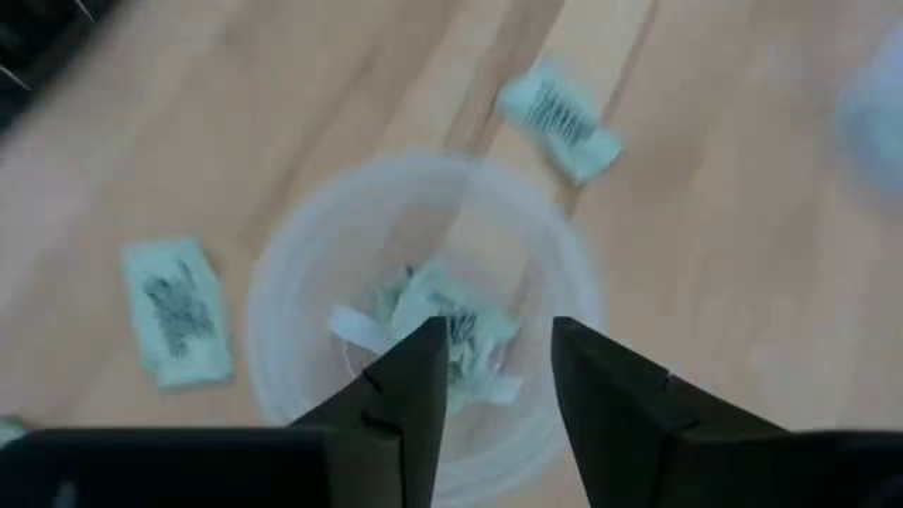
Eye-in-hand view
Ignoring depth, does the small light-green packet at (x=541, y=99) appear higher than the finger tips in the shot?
yes

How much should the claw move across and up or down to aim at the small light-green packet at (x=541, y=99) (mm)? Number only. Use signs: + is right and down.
[+30, -50]

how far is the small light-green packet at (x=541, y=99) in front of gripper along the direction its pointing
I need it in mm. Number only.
134

